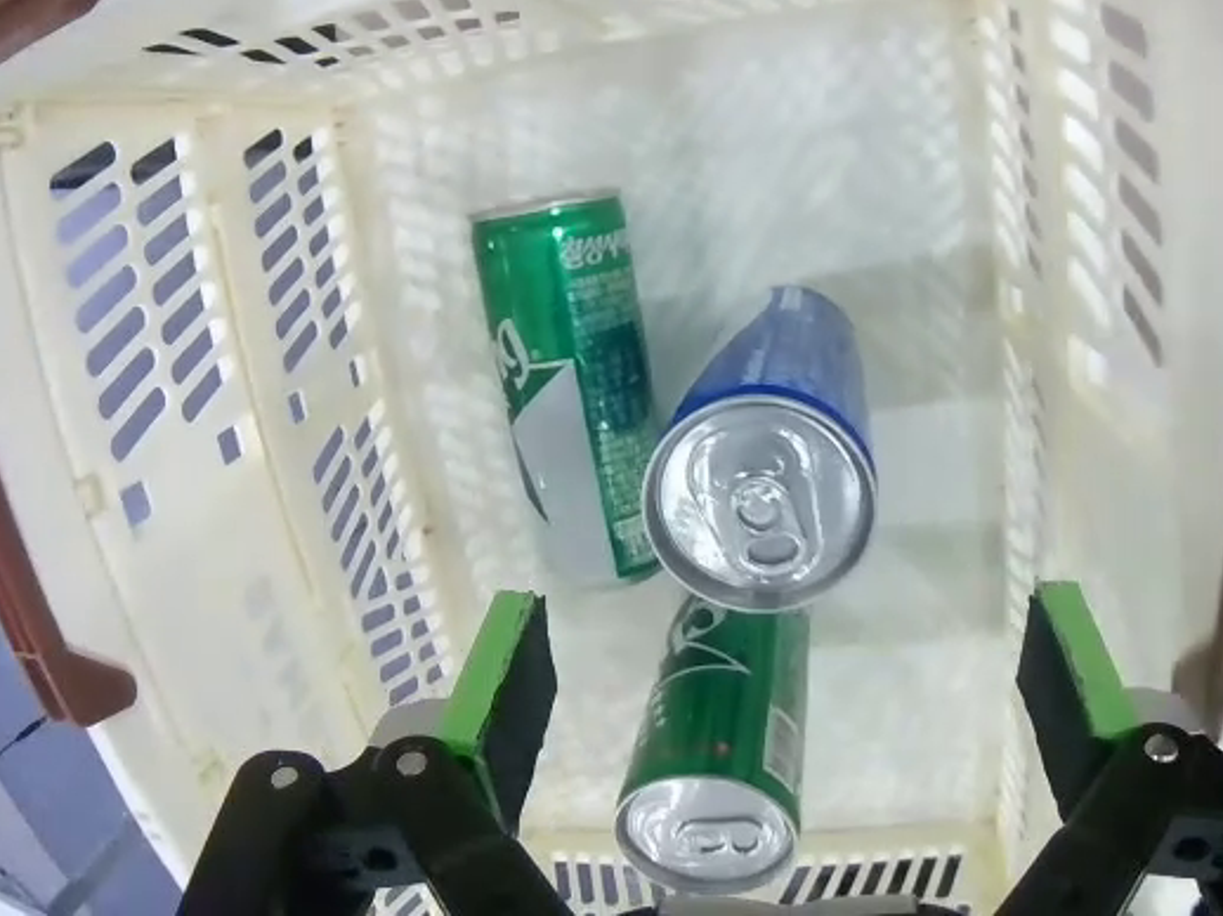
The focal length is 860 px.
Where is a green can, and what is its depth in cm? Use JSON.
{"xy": [551, 256], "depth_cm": 25.6}
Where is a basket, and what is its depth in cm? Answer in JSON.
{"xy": [945, 55], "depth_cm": 27.1}
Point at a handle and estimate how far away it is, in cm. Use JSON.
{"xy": [79, 690], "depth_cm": 14.6}
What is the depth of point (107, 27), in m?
0.12
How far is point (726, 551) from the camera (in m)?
0.19
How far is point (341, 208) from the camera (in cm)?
29.4
